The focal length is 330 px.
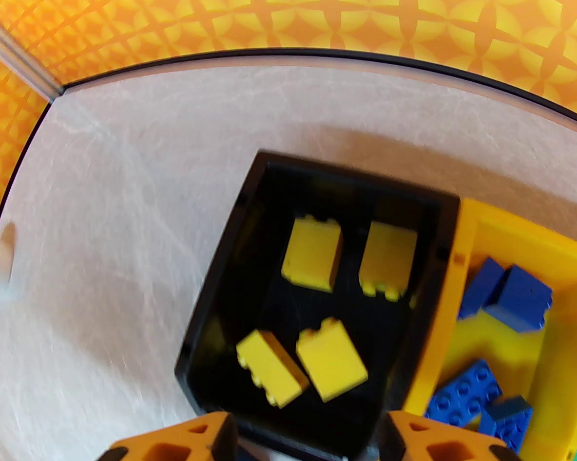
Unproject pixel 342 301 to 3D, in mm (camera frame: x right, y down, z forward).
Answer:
(39, 50, 228)

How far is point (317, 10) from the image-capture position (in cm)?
27.5

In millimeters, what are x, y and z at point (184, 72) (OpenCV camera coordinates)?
(-131, -203, 362)

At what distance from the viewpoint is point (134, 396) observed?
244 mm

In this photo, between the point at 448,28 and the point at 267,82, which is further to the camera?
the point at 267,82

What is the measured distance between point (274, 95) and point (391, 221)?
189 mm

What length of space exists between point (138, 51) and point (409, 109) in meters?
0.385

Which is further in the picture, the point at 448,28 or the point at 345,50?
the point at 345,50

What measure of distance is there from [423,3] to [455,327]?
0.921ft

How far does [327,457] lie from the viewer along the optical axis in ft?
0.515

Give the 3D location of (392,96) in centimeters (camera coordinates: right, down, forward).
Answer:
(9.6, -12.7, 27.7)

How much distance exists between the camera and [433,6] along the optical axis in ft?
0.724

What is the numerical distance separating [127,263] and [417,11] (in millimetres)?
368

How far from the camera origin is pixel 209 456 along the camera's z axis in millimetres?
59

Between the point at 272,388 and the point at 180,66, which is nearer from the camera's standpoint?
the point at 272,388

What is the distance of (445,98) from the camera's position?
26.5 cm

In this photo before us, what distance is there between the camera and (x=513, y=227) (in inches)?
5.67

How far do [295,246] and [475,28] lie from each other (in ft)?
0.873

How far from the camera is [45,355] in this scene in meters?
0.286

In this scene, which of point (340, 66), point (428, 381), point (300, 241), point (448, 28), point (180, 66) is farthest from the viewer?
point (180, 66)

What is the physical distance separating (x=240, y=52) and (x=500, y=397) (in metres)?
0.440

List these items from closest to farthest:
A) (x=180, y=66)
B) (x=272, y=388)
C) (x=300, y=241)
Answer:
(x=272, y=388), (x=300, y=241), (x=180, y=66)

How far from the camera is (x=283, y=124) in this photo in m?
0.293
